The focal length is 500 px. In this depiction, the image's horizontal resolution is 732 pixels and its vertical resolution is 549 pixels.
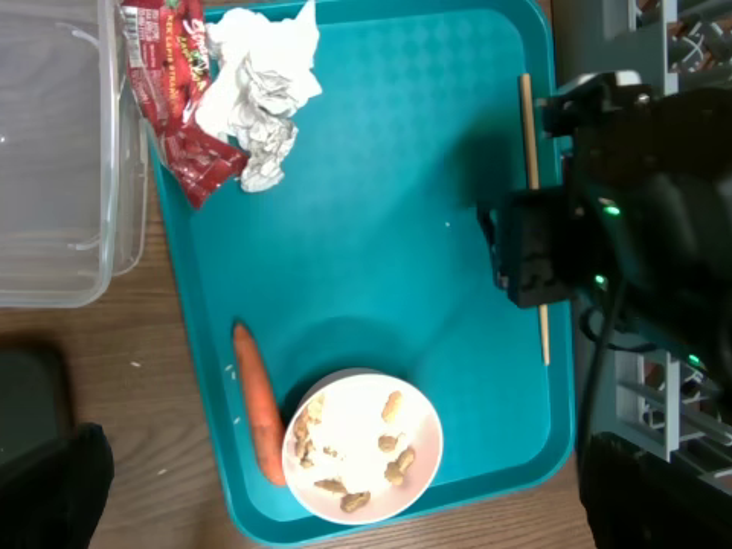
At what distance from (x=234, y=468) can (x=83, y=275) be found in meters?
0.186

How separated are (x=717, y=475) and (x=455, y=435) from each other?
0.700 feet

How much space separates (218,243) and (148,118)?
0.100 metres

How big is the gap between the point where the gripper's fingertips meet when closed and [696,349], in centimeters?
16.8

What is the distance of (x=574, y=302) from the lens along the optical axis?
0.414 m

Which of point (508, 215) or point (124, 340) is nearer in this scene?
point (508, 215)

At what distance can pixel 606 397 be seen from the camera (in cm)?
40.0

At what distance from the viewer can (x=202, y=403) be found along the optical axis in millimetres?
382

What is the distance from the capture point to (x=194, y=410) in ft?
1.253

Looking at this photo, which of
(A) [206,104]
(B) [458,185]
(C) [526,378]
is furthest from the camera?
(C) [526,378]

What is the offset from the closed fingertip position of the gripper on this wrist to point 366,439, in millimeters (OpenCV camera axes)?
(5, 97, 298)

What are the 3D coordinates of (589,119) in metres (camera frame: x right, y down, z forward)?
(0.118, -0.082, 0.266)

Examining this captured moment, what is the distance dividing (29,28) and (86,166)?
0.309 ft

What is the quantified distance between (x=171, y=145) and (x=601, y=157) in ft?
0.813

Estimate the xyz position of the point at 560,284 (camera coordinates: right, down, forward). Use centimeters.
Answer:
(11.5, 0.6, 29.9)

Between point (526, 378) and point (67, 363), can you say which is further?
point (526, 378)

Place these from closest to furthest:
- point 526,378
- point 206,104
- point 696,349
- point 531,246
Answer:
1. point 696,349
2. point 531,246
3. point 206,104
4. point 526,378

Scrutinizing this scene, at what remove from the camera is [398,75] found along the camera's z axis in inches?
14.53

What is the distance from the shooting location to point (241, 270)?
37.0 cm

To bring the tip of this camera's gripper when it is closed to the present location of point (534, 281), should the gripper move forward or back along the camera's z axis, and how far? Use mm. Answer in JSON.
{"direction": "forward", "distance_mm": 201}

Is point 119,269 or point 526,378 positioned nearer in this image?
point 119,269

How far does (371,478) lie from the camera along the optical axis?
39.2 cm

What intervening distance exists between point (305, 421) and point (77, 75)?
0.966ft

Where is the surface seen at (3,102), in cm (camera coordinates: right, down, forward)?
(-24.3, -11.5, 32.1)

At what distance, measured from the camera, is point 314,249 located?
0.378 metres

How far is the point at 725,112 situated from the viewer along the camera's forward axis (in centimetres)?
17.3

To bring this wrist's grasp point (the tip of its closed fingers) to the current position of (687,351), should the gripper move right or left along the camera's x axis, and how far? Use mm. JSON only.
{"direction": "right", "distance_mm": 136}
